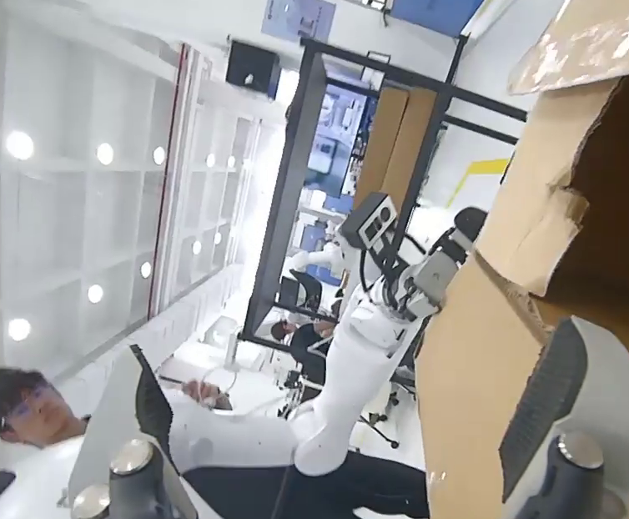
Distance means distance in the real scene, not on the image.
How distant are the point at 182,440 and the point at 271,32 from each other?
3376 mm

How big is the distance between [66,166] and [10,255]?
972 millimetres

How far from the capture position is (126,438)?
3.44 inches

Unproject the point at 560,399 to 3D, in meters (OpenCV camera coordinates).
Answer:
(0.050, 0.029, 0.074)

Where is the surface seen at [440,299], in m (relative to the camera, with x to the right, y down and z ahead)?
(0.138, 0.049, 0.434)

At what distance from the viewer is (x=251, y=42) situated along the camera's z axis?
11.027 ft

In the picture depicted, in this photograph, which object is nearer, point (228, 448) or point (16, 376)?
point (228, 448)

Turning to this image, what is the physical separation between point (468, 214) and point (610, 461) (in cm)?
38.2

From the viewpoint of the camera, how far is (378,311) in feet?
1.806

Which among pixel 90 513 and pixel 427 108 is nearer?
pixel 90 513

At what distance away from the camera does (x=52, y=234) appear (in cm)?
427.1

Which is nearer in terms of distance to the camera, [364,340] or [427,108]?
[364,340]

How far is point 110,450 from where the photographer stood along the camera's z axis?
0.280 ft

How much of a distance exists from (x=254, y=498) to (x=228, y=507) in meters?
0.056

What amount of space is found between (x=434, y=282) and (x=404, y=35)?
362.8 centimetres

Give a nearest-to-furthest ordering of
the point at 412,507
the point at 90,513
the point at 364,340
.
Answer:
the point at 90,513, the point at 364,340, the point at 412,507

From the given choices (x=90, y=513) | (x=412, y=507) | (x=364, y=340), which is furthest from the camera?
(x=412, y=507)

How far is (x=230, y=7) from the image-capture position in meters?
3.328

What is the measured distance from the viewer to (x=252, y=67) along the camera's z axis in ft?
11.194

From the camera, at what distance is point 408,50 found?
3.477m

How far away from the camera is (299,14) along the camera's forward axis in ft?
10.683

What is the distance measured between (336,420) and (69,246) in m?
4.665

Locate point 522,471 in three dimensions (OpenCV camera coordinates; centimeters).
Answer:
(4.3, 4.5, 7.5)
